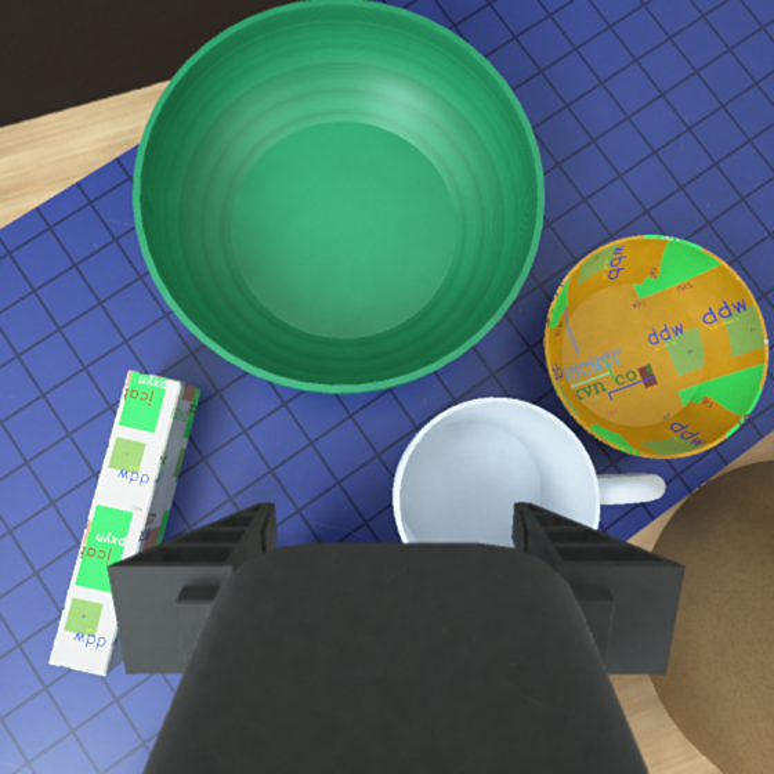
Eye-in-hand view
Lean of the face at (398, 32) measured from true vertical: 7°
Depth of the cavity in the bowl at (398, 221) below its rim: 4.5cm
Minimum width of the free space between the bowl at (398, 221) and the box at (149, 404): 1.9cm
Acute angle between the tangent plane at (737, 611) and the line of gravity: 0°
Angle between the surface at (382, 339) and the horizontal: 31°
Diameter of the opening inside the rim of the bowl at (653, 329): 9.5cm
